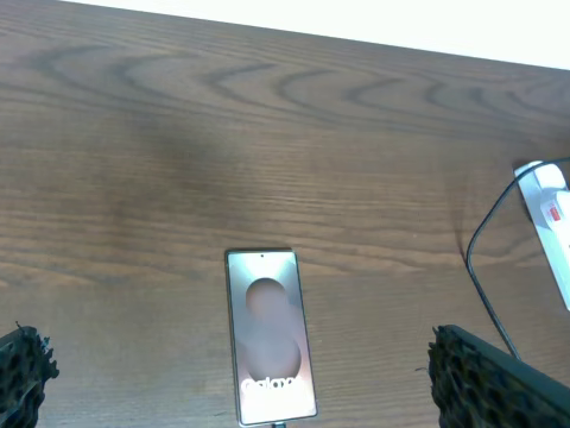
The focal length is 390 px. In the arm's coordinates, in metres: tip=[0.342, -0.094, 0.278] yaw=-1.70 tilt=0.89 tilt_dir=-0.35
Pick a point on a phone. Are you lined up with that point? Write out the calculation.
Phone: at (276, 396)
Going straight down, the gripper lands at: (146, 369)
Error right in the picture ≈ 0.120 m
Error up in the picture ≈ -0.022 m
Picture right, in the arm's axes = (cos(yaw), sin(yaw)) = (cos(-1.70), sin(-1.70)) = (-0.129, -0.992)
Picture up, in the arm's axes = (-sin(yaw), cos(yaw)) = (0.992, -0.129)
Move = error right * picture right + error up * picture up = 0.120 * (-0.129, -0.992) + (-0.022) * (0.992, -0.129) = (-0.037, -0.116) m
Goal = tip + move = (0.342, -0.094) + (-0.037, -0.116) = (0.305, -0.210) m
Distance to move = sqrt((-0.037)^2 + (-0.116)^2) = 0.122 m
Lined up (within 0.02 m)? 0.122 >= 0.02, so no
